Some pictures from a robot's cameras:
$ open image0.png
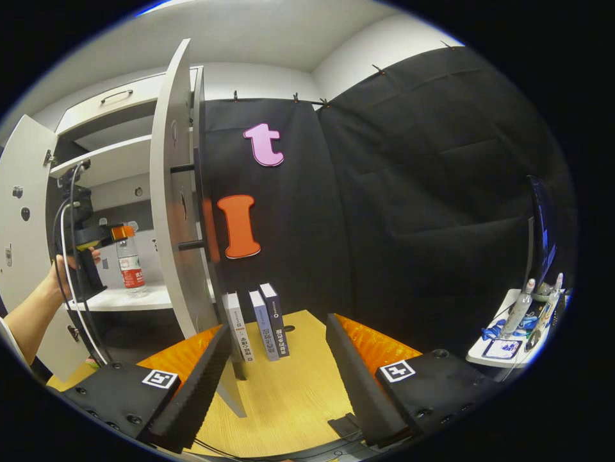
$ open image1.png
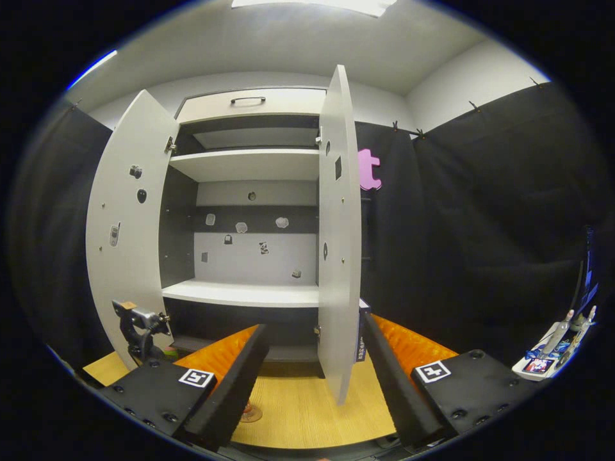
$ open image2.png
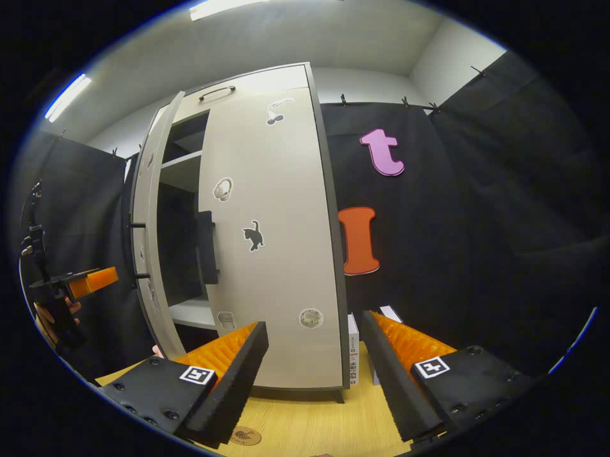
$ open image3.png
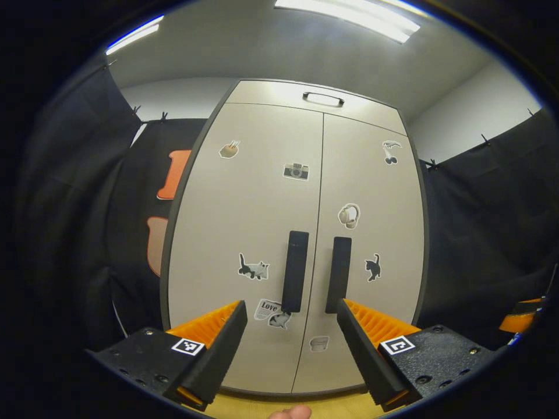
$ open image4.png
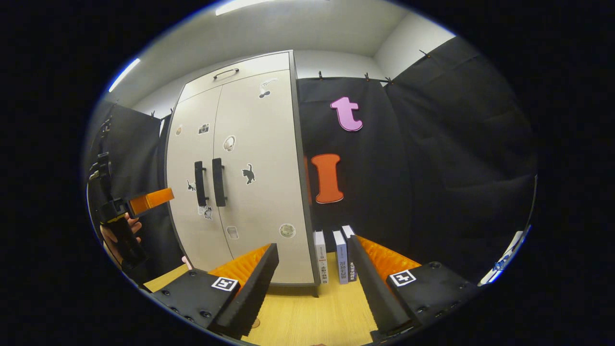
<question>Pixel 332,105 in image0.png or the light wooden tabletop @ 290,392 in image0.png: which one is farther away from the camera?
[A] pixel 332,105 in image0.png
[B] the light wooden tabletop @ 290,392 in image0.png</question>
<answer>A</answer>
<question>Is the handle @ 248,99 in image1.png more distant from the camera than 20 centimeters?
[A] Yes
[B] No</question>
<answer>A</answer>
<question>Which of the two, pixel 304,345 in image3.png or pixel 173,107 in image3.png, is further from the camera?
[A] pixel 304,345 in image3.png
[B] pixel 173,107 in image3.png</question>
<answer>B</answer>
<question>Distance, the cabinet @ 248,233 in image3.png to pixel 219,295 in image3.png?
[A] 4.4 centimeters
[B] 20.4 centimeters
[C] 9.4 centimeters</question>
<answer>C</answer>
